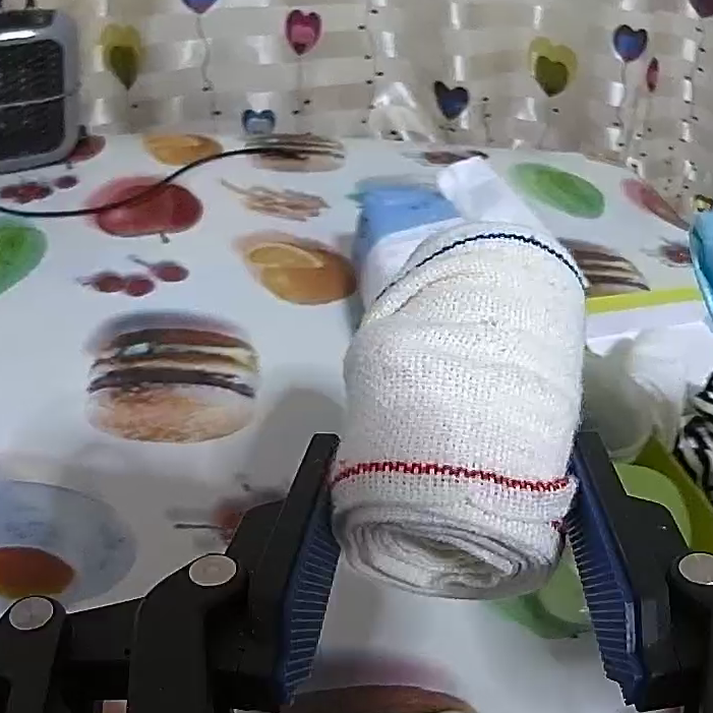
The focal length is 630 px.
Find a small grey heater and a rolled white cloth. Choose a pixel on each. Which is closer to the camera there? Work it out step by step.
Small grey heater: pixel (10, 95), depth ≈ 39.5 cm
Rolled white cloth: pixel (473, 400), depth ≈ 10.2 cm
Compare the depths: 10.2 < 39.5
Closer: rolled white cloth
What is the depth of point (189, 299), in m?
0.359
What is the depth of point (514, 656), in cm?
22.2
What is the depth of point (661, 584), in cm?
7.4
